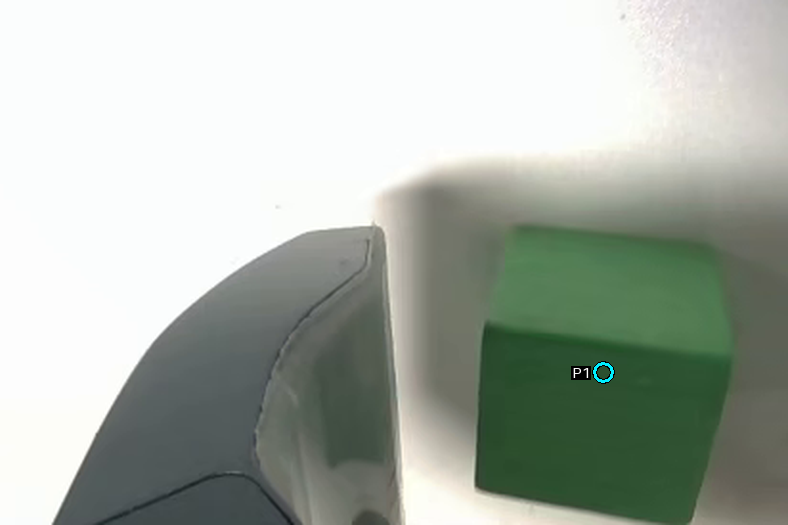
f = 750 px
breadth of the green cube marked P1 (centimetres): 3.9
